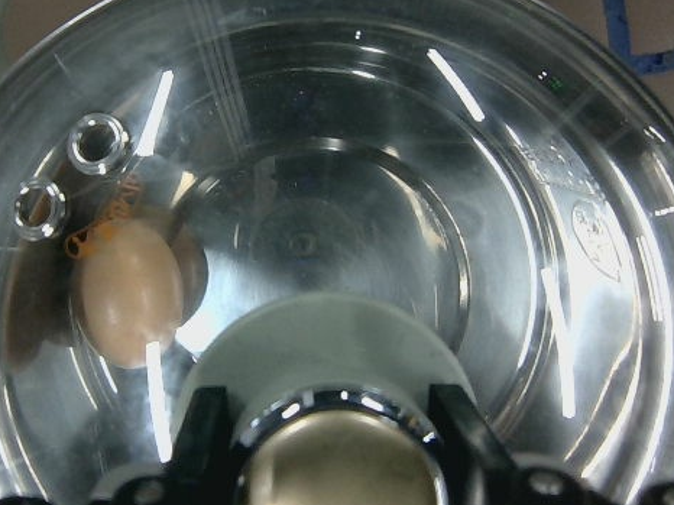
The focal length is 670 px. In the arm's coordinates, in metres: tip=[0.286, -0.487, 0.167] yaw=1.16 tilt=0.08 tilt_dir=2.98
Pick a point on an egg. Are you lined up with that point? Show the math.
Egg: at (130, 281)
Spot straight below the gripper: (325, 421)
Gap right in the image: about -0.068 m
Gap up in the image: about 0.019 m
Image right, in the arm's axes = (cos(yaw), sin(yaw)) = (cos(1.16), sin(1.16)) = (0.399, 0.917)
Image up, in the arm's axes = (-sin(yaw), cos(yaw)) = (-0.917, 0.399)
Move = gap right * image right + gap up * image up = -0.068 * (0.399, 0.917) + 0.019 * (-0.917, 0.399) = (-0.045, -0.055) m
Goal = tip + move = (0.286, -0.487) + (-0.045, -0.055) = (0.241, -0.542) m
Distance to move = sqrt((-0.045)^2 + (-0.055)^2) = 0.071 m
Lined up (within 0.02 m)? 0.071 >= 0.02, so no
